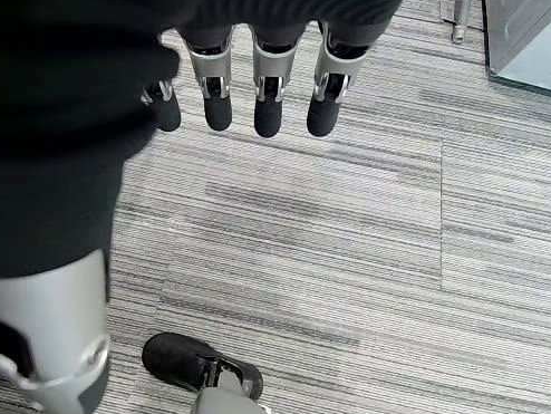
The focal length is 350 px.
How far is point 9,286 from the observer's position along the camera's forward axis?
5.7 centimetres

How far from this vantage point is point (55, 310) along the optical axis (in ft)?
0.211

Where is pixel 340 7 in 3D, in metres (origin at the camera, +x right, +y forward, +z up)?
(0.014, 0.078, 0.043)

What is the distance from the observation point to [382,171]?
687mm

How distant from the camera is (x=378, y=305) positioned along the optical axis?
0.593 m

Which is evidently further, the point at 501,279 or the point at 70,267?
the point at 501,279

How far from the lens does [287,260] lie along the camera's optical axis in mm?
604

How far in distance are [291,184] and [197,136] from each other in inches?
8.08

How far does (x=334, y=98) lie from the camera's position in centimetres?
15.4

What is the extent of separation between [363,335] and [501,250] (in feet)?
0.962

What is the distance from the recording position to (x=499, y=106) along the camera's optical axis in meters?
0.771

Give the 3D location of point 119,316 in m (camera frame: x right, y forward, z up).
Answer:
(-0.249, 0.542, -0.176)

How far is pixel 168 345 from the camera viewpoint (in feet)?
1.693

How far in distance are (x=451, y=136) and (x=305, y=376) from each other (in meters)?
0.532

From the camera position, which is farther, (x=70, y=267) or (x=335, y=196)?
(x=335, y=196)

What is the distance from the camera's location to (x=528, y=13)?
2.339ft

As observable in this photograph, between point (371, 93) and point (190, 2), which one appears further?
point (371, 93)

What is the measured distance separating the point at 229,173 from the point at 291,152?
0.421 feet

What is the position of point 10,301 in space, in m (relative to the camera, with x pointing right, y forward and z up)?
(-0.047, 0.058, -0.017)

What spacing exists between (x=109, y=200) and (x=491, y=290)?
695 millimetres

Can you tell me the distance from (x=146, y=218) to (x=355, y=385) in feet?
1.418

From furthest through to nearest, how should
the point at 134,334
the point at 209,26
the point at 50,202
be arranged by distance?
the point at 134,334 > the point at 209,26 > the point at 50,202

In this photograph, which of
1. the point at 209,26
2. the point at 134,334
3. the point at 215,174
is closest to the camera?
the point at 209,26
